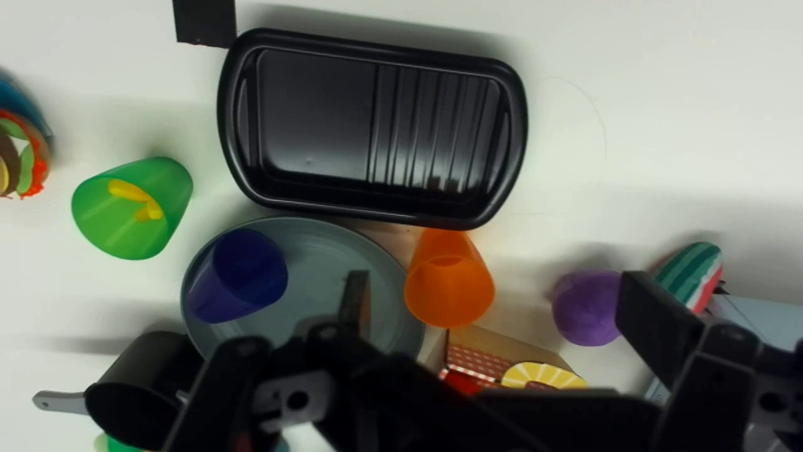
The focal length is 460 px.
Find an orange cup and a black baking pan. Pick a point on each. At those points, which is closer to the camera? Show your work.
Orange cup: pixel (448, 283), depth: about 45.8 cm
Black baking pan: pixel (371, 126), depth: about 40.7 cm
Depths: 40.7 < 45.8
Closer to the camera: black baking pan
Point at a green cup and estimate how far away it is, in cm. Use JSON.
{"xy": [131, 207], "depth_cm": 42.2}
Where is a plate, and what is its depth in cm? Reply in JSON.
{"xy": [319, 257], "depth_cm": 47.4}
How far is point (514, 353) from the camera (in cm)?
47.6
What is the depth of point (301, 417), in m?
0.116
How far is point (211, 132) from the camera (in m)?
0.416
